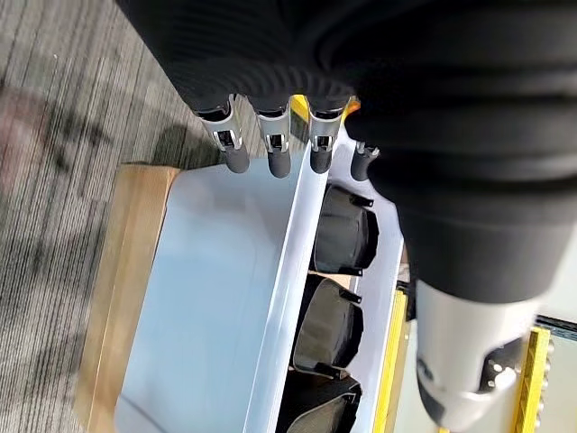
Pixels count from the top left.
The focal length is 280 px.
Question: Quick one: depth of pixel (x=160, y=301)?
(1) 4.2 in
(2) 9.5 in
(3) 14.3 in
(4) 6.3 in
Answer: (3) 14.3 in

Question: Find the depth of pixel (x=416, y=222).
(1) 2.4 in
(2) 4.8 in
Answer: (1) 2.4 in

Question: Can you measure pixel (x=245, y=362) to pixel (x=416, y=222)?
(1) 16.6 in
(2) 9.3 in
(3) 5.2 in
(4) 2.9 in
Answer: (2) 9.3 in

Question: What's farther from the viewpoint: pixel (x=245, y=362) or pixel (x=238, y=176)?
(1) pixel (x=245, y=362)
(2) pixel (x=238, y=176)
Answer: (2) pixel (x=238, y=176)

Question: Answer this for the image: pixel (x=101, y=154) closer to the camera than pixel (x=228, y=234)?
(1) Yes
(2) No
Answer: (2) No

